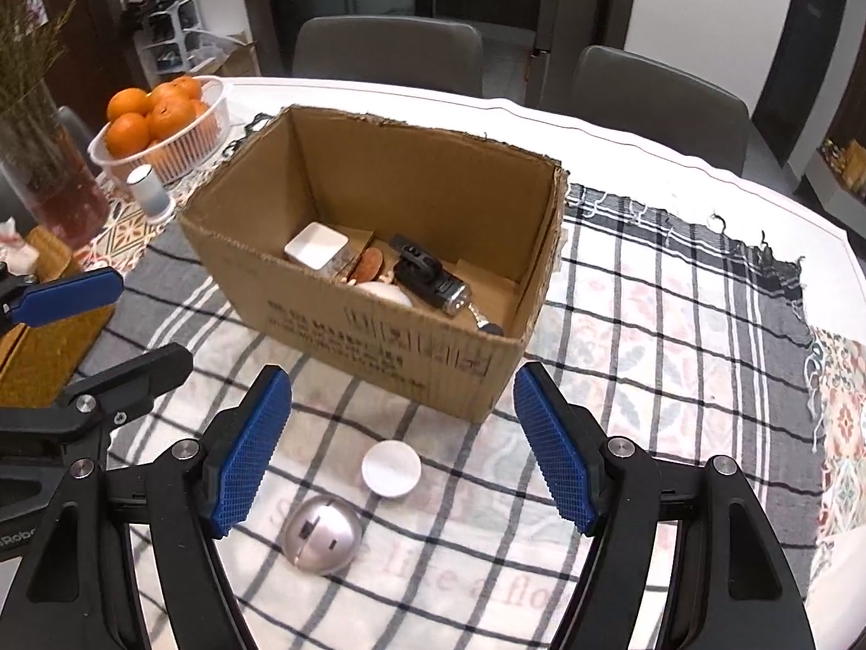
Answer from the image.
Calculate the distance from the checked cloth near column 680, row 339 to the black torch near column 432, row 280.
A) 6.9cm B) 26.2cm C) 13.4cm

B

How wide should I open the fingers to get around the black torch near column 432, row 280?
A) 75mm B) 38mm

B

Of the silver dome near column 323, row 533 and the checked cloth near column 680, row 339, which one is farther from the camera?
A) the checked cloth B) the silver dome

A

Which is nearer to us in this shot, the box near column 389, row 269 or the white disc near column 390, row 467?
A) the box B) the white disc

B

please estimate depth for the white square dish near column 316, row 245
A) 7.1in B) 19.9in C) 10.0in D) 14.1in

D

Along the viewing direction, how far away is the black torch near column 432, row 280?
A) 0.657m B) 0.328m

B

